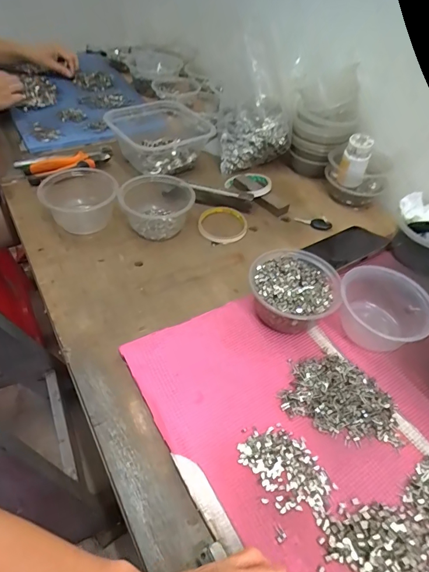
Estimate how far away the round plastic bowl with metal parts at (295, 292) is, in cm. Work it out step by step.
Opposite edges: (251, 292), (341, 292)
Actual size ≈ 11.8 cm
Size in pixels = 341 - 251 = 90 px
Focal length ≈ 380 px
Depth = focal length × actual size / size in pixels = 380 × 11.8 / 90 = 49.8 cm
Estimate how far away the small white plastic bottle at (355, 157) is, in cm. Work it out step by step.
Opposite edges: (364, 133), (346, 188)
Actual size ≈ 10.0 cm
Size in pixels = √((364 - 346)² + (188 - 133)²) = 58 px
Depth = focal length × actual size / size in pixels = 380 × 10.0 / 58 = 65.5 cm
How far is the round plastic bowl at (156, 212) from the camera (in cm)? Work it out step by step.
Opposite edges: (117, 198), (195, 198)
Actual size ≈ 12.8 cm
Size in pixels = 195 - 117 = 78 px
Depth = focal length × actual size / size in pixels = 380 × 12.8 / 78 = 62.4 cm
